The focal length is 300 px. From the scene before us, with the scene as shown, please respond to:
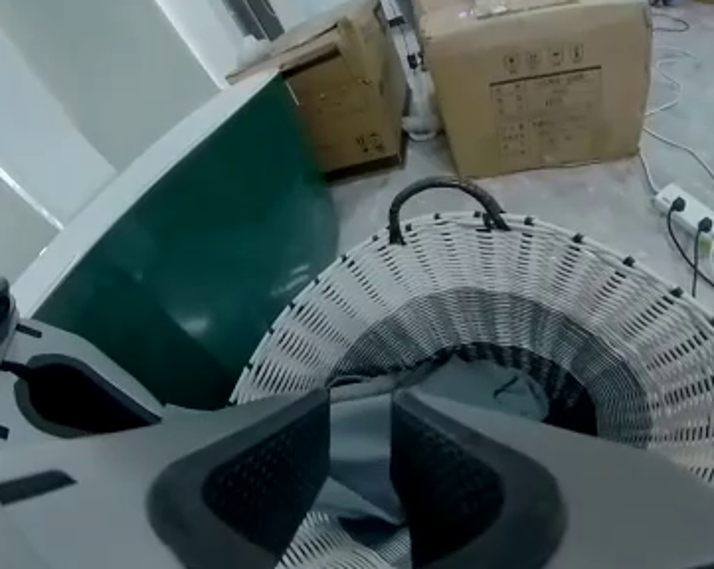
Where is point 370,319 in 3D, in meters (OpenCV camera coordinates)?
(0.019, 0.048, 0.409)

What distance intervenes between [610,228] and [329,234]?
0.74m

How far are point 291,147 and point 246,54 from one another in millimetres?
465

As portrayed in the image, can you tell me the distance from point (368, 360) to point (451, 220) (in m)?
0.26

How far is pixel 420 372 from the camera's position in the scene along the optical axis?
0.48 m

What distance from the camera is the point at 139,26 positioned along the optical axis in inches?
31.12

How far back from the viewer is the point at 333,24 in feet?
2.06

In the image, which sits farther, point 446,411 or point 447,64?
point 447,64

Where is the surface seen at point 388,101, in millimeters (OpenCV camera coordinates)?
(103, -607, 880)

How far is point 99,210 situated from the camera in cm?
67.2

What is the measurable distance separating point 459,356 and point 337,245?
535 mm

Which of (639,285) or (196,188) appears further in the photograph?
(196,188)

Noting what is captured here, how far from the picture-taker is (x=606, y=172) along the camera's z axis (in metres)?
0.64

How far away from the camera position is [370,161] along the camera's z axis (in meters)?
0.99

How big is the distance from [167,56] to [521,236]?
4.891 feet

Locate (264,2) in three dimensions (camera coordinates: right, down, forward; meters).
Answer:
(-0.618, -1.769, 1.378)

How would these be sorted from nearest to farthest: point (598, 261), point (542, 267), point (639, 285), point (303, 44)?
point (639, 285)
point (598, 261)
point (542, 267)
point (303, 44)

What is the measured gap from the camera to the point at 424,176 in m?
0.92

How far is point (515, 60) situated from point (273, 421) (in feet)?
2.54

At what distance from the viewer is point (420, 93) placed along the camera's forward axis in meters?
1.25

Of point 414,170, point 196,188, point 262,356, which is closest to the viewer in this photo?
point 262,356

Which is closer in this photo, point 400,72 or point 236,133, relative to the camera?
point 236,133

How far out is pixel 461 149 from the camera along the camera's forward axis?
736 millimetres
